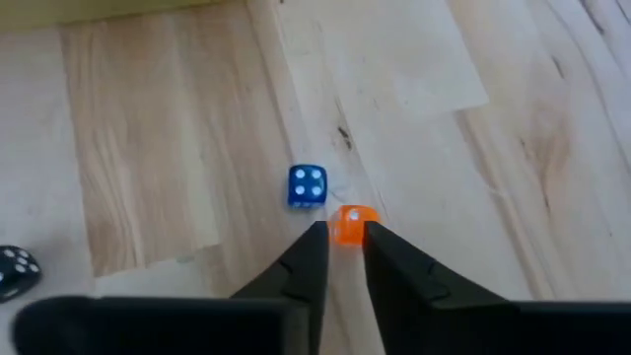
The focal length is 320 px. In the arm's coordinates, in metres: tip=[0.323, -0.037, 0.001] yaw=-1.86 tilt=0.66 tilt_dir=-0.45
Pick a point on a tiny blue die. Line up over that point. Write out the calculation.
Tiny blue die: pixel (308, 176)
Going straight down, the gripper lands at: (343, 235)
Error right in the image ≈ -0.013 m
Error up in the image ≈ 0.020 m
Image right, in the arm's axes = (cos(yaw), sin(yaw)) = (cos(-1.86), sin(-1.86)) = (-0.285, -0.958)
Image up, in the arm's axes = (-sin(yaw), cos(yaw)) = (0.958, -0.285)
Move = error right · image right + error up · image up = -0.013 · (-0.285, -0.958) + 0.020 · (0.958, -0.285) = (0.023, 0.007) m
New position = tip + move = (0.323, -0.037) + (0.023, 0.007) = (0.346, -0.030) m
Length of the move = √(0.023² + 0.007²) = 0.024 m
Lined up to begin with (within 0.02 m)? 0.024 ≥ 0.02, so no
